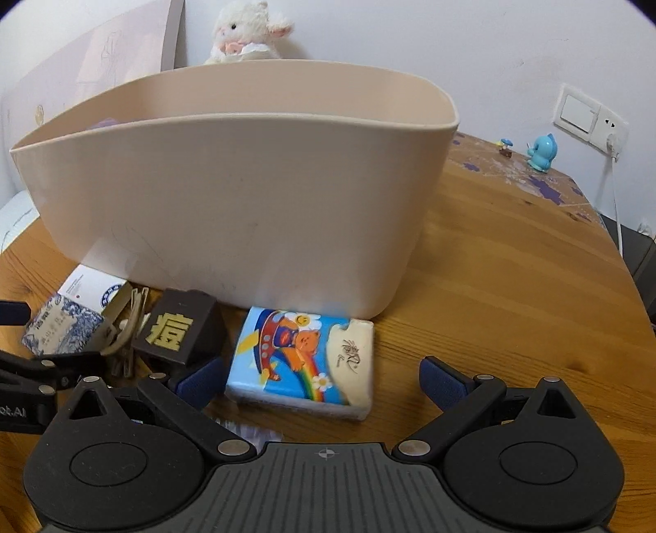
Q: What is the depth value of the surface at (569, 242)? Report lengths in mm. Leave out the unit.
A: 259
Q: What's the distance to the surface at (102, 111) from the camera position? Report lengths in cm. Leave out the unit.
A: 19.7
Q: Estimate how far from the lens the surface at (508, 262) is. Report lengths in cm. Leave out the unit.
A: 22.4
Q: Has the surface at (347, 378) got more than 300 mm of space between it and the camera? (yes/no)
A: No
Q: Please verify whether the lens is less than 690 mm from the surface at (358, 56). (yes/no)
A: Yes
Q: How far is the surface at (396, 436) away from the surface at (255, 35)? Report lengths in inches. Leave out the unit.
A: 22.1
